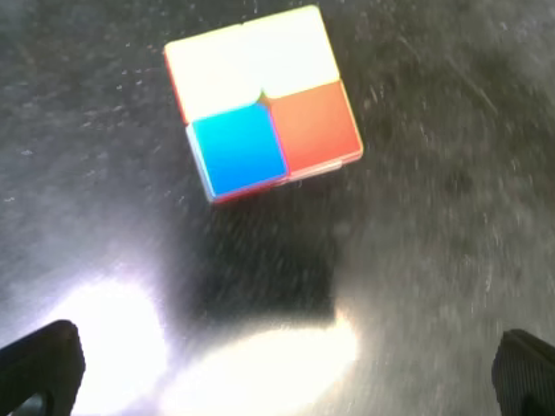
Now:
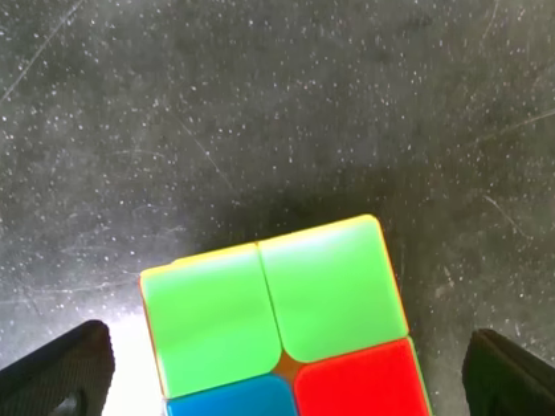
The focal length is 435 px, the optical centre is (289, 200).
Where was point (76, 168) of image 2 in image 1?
[88, 20]
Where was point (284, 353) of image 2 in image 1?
[262, 93]
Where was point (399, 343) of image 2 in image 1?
[334, 85]
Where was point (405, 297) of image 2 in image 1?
hidden
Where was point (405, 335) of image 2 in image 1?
[338, 81]
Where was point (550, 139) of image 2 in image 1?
out of view
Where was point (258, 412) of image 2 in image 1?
[249, 128]
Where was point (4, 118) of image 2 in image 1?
out of view
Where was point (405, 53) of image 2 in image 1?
out of view
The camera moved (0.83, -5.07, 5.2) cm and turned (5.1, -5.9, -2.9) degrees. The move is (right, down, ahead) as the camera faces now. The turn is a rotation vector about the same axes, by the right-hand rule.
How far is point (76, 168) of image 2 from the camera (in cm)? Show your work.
In image 1: (88, 20)
Lens distortion: small
Corrected for the turn = (88, 20) rotated by (-5.1, 5.9, 2.9) degrees = (153, 62)
Shift in y = 62 - 168 = -106 px
Pixels from centre = 62 - 200 = -138 px
Depth = (focal length * move down - pixels from centre * move ahead) / shift = (435 * (-5.07) - (-138) * 5.2) / (-106) = (-2205.45 - (-717.6)) / (-106) = -1487.85 / (-106) = 14.0 cm
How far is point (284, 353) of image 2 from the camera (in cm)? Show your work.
In image 1: (262, 93)
Lens distortion: small
Corrected for the turn = (262, 93) rotated by (-5.1, 5.9, 2.9) degrees = (311, 133)
Shift in y = 133 - 353 = -220 px
Pixels from centre = 133 - 200 = -67 px
Depth = (focal length * move down - pixels from centre * move ahead) / shift = (435 * (-5.07) - (-67) * 5.2) / (-220) = (-2205.45 - (-348.4)) / (-220) = -1857.05 / (-220) = 8.4 cm
